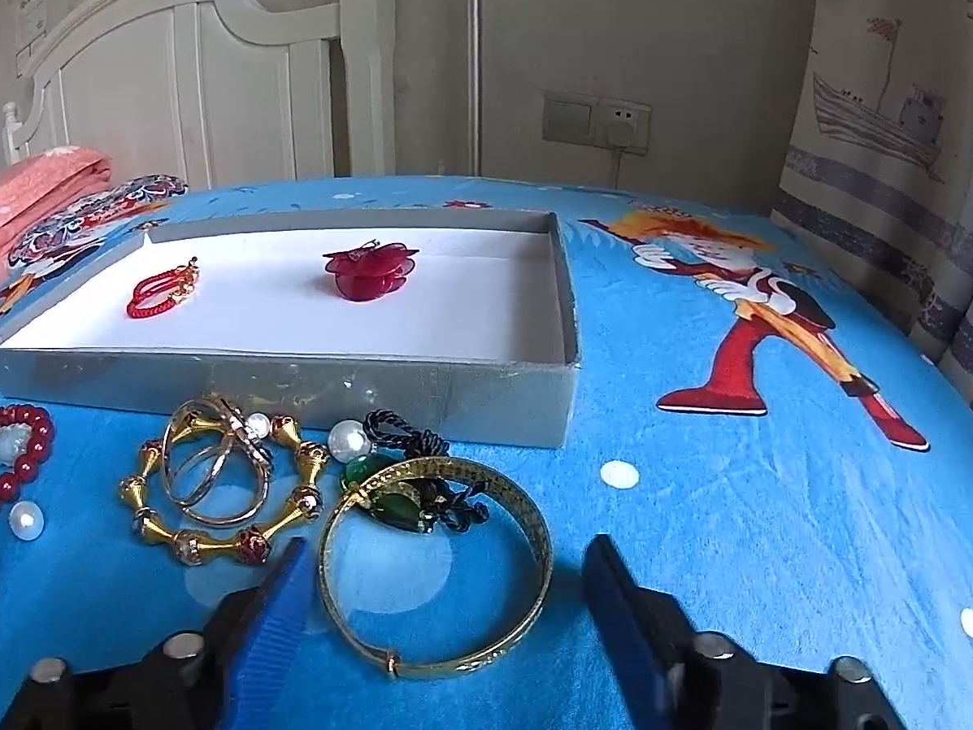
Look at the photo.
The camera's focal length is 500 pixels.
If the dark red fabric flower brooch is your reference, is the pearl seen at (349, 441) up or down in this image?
Down.
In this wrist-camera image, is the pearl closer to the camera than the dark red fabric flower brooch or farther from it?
Closer.
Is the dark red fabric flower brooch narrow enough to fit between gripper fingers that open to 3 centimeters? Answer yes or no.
No.
